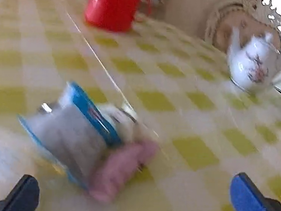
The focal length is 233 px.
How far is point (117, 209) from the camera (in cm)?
19.0
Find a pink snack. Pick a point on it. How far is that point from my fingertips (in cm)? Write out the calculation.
Where the fingertips would meet: at (135, 172), depth ≈ 13.1 cm
Pink snack: at (121, 169), depth ≈ 20.3 cm
Forward = object depth − fingertip depth = 20.3 − 13.1 = 7.2 cm
Right of the fingertips ≈ -1.3 cm
Down from the fingertips ≈ 1.7 cm
Straight-line distance = √(forward² + right² + down²) = √(7.2² + (-1.3)² + 1.7²) = 7.5 cm
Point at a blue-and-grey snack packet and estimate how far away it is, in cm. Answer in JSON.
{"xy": [76, 131], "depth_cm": 19.1}
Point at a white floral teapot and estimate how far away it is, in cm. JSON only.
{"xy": [257, 63], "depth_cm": 53.1}
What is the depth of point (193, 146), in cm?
30.6
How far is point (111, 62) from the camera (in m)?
0.431
